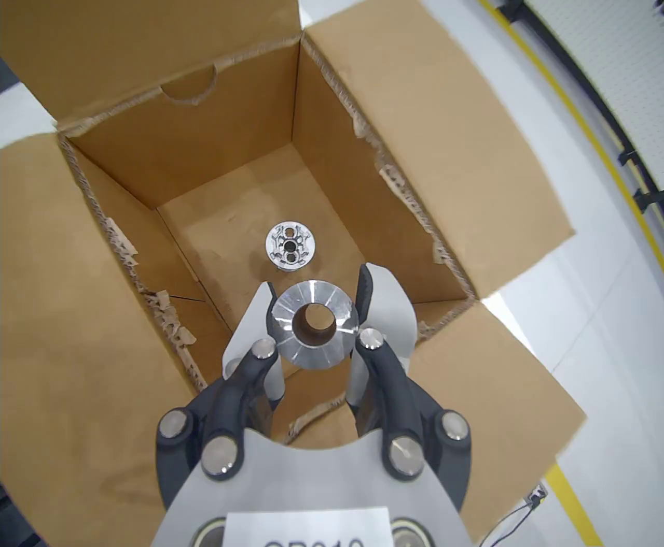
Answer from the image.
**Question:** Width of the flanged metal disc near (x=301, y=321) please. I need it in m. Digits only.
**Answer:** 0.033

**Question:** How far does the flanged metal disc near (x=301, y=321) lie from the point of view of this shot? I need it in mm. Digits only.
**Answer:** 106

